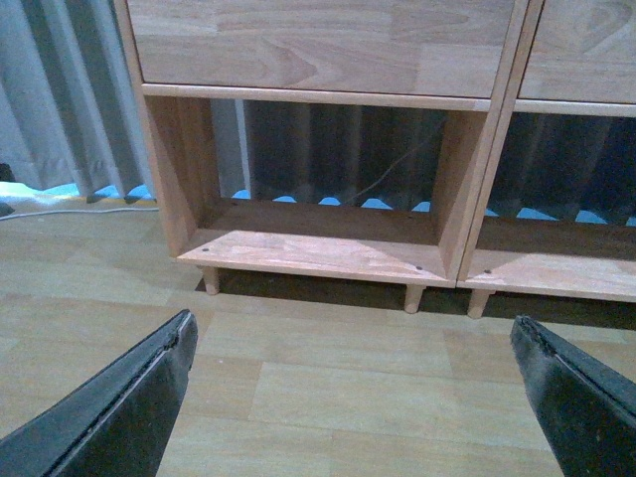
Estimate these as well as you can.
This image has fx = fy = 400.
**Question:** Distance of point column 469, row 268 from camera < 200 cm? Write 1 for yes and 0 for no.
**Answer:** 1

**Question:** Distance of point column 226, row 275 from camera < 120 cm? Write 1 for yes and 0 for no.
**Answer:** 1

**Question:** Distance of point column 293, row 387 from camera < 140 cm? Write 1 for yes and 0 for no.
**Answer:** 1

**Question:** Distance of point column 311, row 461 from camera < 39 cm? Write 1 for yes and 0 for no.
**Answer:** 0

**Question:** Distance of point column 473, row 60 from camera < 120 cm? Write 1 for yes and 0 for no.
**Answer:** 1

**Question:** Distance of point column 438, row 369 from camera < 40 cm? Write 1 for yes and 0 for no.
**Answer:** 0

